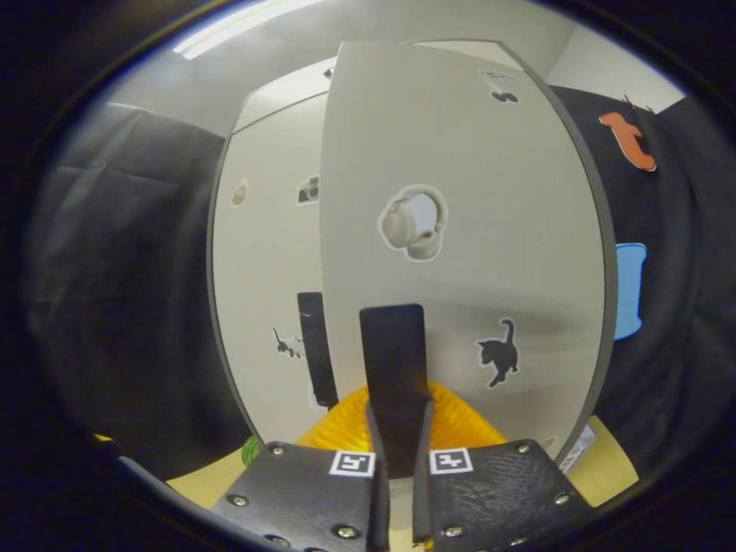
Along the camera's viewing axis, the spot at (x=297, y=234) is 276 mm out.
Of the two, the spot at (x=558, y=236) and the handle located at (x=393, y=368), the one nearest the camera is the handle located at (x=393, y=368).
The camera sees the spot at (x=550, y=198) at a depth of 178 mm.
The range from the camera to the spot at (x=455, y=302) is 191 mm.
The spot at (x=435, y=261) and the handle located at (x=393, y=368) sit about 105 mm from each other.
